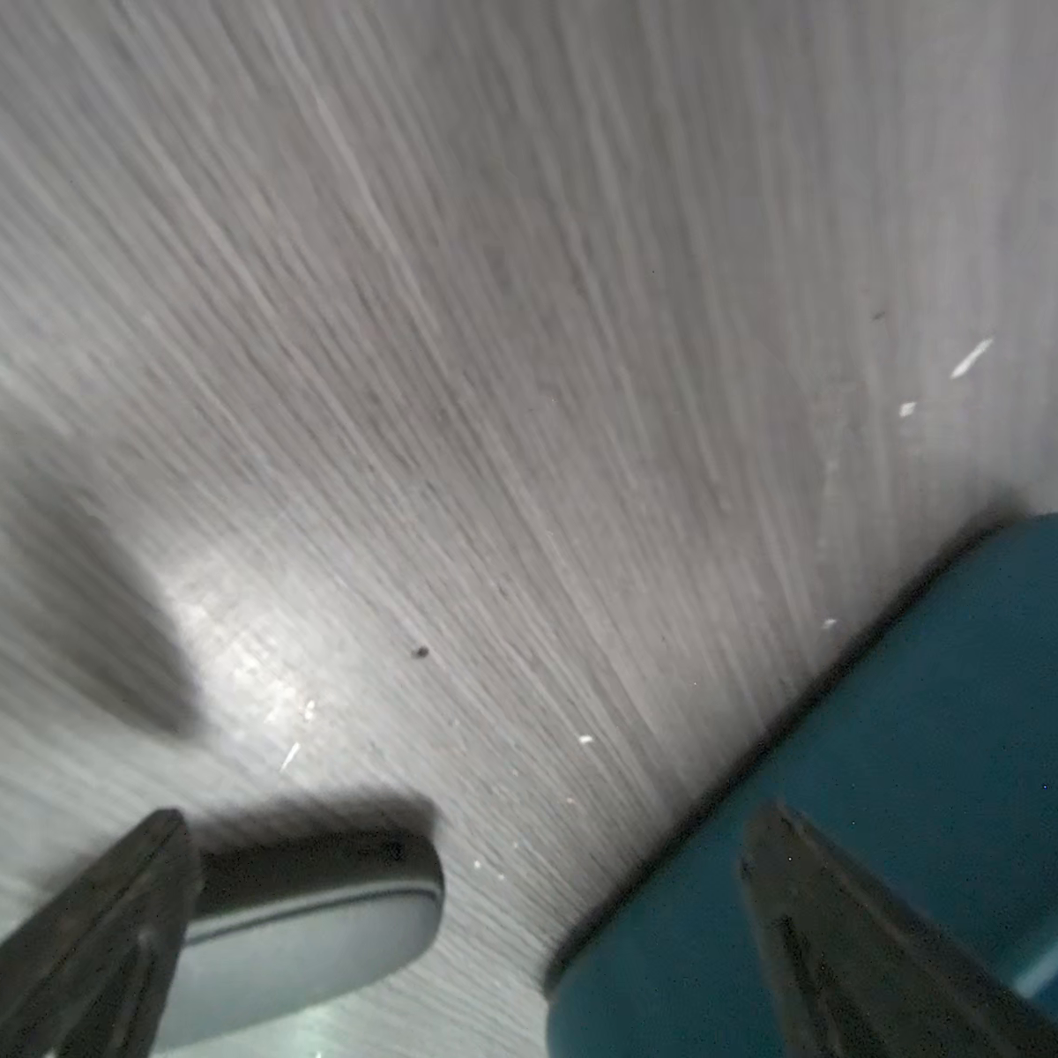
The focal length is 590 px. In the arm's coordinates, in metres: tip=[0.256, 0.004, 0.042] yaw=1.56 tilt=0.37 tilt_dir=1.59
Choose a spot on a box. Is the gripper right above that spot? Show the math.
Box: at (974, 733)
Going straight down, the gripper lands at: (408, 716)
Gap right in the image: about 0.124 m
Gap up in the image: about -0.017 m
Image right, in the arm's axes = (cos(yaw), sin(yaw)) = (cos(1.56), sin(1.56)) = (0.011, 1.000)
Image up, in the arm's axes = (-sin(yaw), cos(yaw)) = (-1.000, 0.011)
Move = gap right * image right + gap up * image up = 0.124 * (0.011, 1.000) + (-0.017) * (-1.000, 0.011) = (0.018, 0.124) m
New position = tip + move = (0.256, 0.004) + (0.018, 0.124) = (0.274, 0.128) m
Distance to move = sqrt(0.018^2 + 0.124^2) = 0.125 m
Lined up (within 0.02 m)? 0.125 >= 0.02, so no
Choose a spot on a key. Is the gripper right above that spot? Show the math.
Key: at (304, 925)
Going straight down, the gripper lands at: (408, 716)
Gap right in the image: about -0.026 m
Gap up in the image: about -0.031 m
Image right, in the arm's axes = (cos(yaw), sin(yaw)) = (cos(1.56), sin(1.56)) = (0.011, 1.000)
Image up, in the arm's axes = (-sin(yaw), cos(yaw)) = (-1.000, 0.011)
Move = gap right * image right + gap up * image up = -0.026 * (0.011, 1.000) + (-0.031) * (-1.000, 0.011) = (0.031, -0.026) m
New position = tip + move = (0.256, 0.004) + (0.031, -0.026) = (0.287, -0.022) m
Distance to move = sqrt(0.031^2 + (-0.026)^2) = 0.040 m
Lined up (within 0.02 m)? 0.040 >= 0.02, so no
